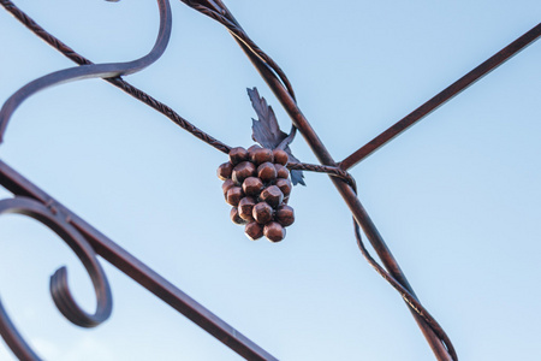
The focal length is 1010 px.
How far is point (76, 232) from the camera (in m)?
0.969
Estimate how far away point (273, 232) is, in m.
1.265
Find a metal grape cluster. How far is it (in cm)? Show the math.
Pixel: (259, 191)
Endpoints: (248, 148), (272, 241)
Apparent size = sqrt((272 - 248)**2 + (241 - 148)**2) = 96 px
Real size ~ 12.1 cm
Depth = focal length * real size / apparent size = 1010 * 12.1 / 96 = 127.3 cm
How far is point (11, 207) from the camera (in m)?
0.919
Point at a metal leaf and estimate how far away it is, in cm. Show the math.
Pixel: (269, 130)
Endpoints: (247, 89), (302, 184)
Apparent size = sqrt((302 - 247)**2 + (184 - 89)**2) = 110 px
Real size ~ 15.0 cm
Depth = focal length * real size / apparent size = 1010 * 15.0 / 110 = 137.7 cm
